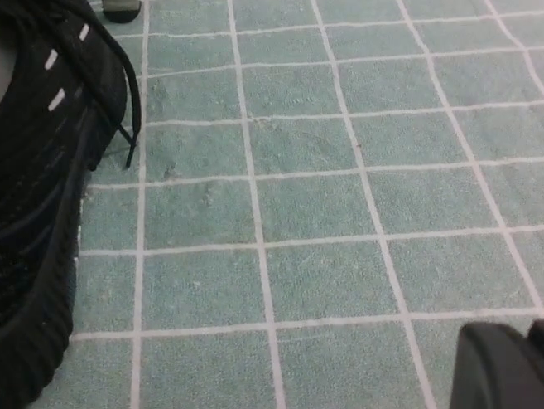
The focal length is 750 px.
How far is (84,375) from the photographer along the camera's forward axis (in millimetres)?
261

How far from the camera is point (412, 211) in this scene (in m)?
0.32

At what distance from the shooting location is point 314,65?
39.4 centimetres

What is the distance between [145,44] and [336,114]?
0.12m

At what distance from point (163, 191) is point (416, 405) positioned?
0.14m

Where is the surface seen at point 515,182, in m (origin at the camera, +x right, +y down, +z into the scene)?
(0.104, -0.010, 0.331)

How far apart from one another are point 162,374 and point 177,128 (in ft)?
0.44

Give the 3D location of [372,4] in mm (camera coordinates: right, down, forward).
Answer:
(57, -115, 437)

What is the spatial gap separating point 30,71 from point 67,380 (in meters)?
0.11

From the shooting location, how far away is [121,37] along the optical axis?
1.359 ft

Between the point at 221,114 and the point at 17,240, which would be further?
the point at 221,114

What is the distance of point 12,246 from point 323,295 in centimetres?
11.8

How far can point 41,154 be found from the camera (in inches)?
9.57

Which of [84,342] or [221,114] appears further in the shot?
[221,114]

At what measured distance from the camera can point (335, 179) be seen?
332 mm

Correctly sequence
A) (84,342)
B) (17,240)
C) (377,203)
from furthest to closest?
1. (377,203)
2. (84,342)
3. (17,240)

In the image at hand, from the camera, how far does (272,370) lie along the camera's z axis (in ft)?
0.86

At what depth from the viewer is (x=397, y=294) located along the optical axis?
0.29 metres

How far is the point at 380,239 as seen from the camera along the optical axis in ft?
1.01

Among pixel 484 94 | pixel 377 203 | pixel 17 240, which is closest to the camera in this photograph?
pixel 17 240

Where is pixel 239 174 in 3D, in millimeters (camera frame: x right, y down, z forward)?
(-14, -13, 334)

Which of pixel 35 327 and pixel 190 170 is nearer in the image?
pixel 35 327

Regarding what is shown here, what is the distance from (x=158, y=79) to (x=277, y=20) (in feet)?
0.28
